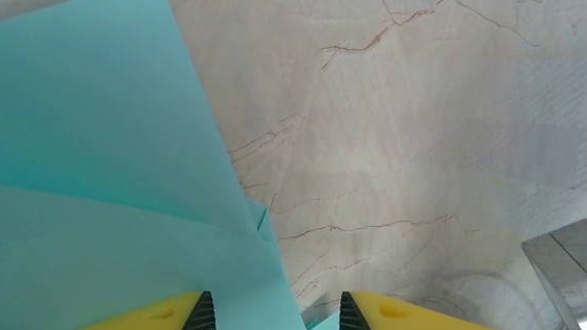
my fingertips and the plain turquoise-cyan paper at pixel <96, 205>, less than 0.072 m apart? Yes.
